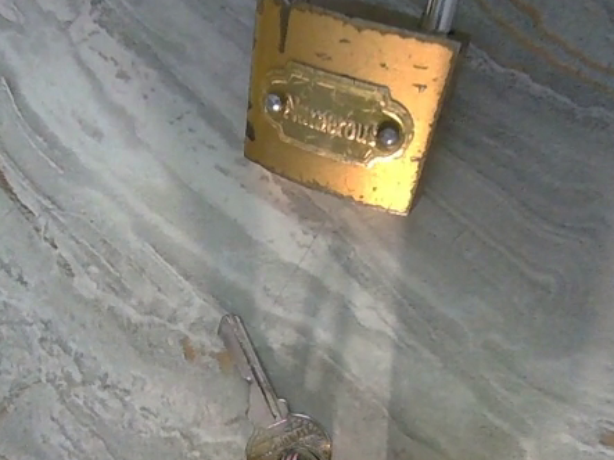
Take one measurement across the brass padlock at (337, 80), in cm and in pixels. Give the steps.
Real span ≈ 2.9 cm
Edges: (249, 72), (447, 90)
Apparent span = √((447 - 249)² + (90 - 72)²) = 199 px
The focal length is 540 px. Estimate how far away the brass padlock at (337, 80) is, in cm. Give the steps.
Depth = focal length · real span / apparent span = 540 · 2.9 / 199 = 7.9 cm
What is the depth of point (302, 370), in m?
0.098
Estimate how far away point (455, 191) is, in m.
0.090
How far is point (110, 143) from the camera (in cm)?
10.5
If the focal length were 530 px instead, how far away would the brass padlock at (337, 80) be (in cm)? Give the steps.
Depth = focal length · real span / apparent span = 530 · 2.9 / 199 = 7.7 cm
